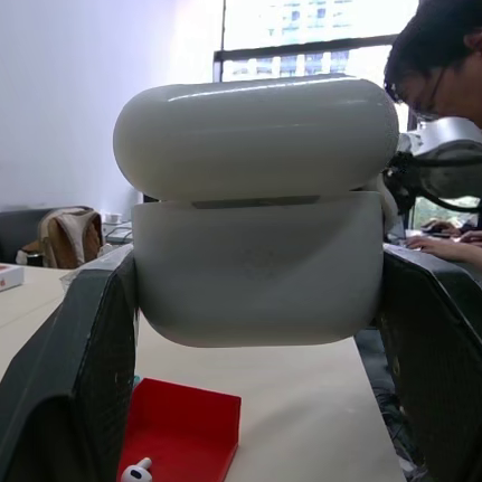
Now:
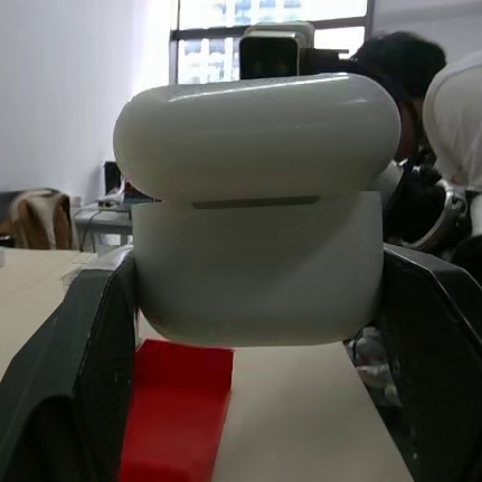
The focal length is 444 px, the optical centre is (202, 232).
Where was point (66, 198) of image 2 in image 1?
[98, 216]
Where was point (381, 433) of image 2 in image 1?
out of view
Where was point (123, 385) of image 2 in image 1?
on the gripper
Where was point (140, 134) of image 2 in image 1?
on the gripper
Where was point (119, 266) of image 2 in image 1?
on the gripper
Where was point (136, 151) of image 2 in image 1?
on the gripper
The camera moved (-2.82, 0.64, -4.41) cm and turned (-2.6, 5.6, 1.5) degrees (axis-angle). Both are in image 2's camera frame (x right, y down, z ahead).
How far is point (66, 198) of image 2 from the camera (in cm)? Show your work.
In image 1: (98, 216)
Lens distortion: small
Corrected for the turn = (98, 216) rotated by (2.6, -5.6, -1.5) degrees = (50, 198)
Shift in x = 50 - 66 = -16 px
Pixels from centre = 50 - 202 = -152 px
Depth = (focal length * move right - pixels from centre * move ahead) / shift = (444 * (-2.82) - (-152) * (-4.41)) / (-16) = (-1252.08 - 670.32) / (-16) = -1922.4 / (-16) = 120.2 cm
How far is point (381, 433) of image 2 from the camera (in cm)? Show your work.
In image 1: out of view, so can't triangulate
Depth by eye ≈ 30.9 cm
